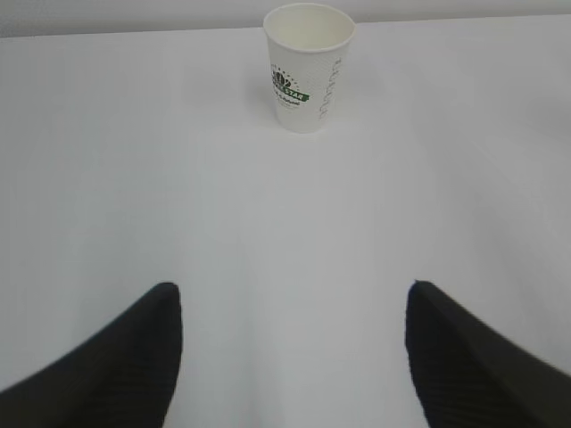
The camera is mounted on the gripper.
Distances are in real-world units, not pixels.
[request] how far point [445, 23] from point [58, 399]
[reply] About 71.7 cm
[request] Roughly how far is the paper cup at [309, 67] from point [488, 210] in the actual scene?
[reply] About 23.1 cm
